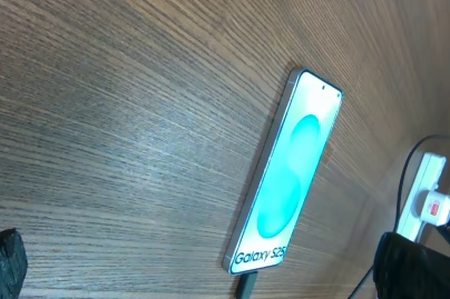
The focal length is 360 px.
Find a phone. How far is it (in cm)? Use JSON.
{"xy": [310, 105], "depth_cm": 24.8}
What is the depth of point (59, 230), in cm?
14.8
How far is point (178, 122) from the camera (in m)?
0.178
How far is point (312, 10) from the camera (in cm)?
23.2
